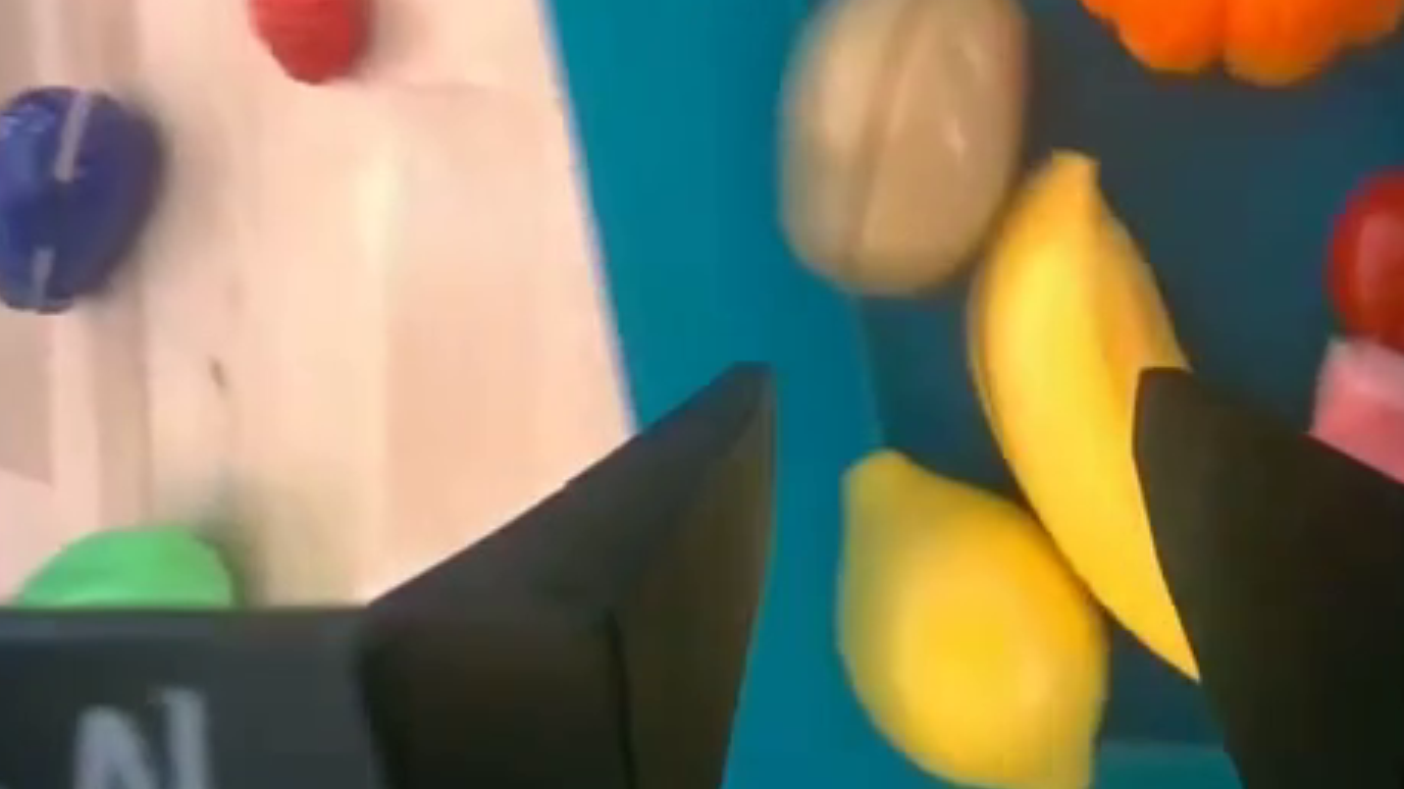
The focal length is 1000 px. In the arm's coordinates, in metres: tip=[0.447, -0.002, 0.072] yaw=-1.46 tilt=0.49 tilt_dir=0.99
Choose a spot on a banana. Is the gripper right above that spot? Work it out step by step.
Banana: at (1056, 399)
Spot straight below the gripper: (1035, 381)
Gap right in the picture ≈ 0.004 m
Gap up in the picture ≈ -0.002 m
Picture right, in the arm's axes = (cos(yaw), sin(yaw)) = (cos(-1.46), sin(-1.46)) = (0.111, -0.994)
Picture up, in the arm's axes = (-sin(yaw), cos(yaw)) = (0.994, 0.111)
Move = gap right * picture right + gap up * picture up = 0.004 * (0.111, -0.994) + (-0.002) * (0.994, 0.111) = (-0.002, -0.004) m
Target = tip + move = (0.447, -0.002) + (-0.002, -0.004) = (0.445, -0.006) m
Length of the move = sqrt((-0.002)^2 + (-0.004)^2) = 0.004 m
Lined up (within 0.02 m)? 0.004 < 0.02, so yes
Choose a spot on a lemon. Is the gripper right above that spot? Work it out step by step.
Lemon: at (949, 628)
Spot straight below the gripper: (1035, 381)
Gap right in the picture ≈ -0.012 m
Gap up in the picture ≈ -0.040 m
Picture right, in the arm's axes = (cos(yaw), sin(yaw)) = (cos(-1.46), sin(-1.46)) = (0.111, -0.994)
Picture up, in the arm's axes = (-sin(yaw), cos(yaw)) = (0.994, 0.111)
Move = gap right * picture right + gap up * picture up = -0.012 * (0.111, -0.994) + (-0.040) * (0.994, 0.111) = (-0.041, 0.007) m
Target = tip + move = (0.447, -0.002) + (-0.041, 0.007) = (0.406, 0.005) m
Length of the move = sqrt((-0.041)^2 + 0.007^2) = 0.042 m
Lined up (within 0.02 m)? 0.042 >= 0.02, so no
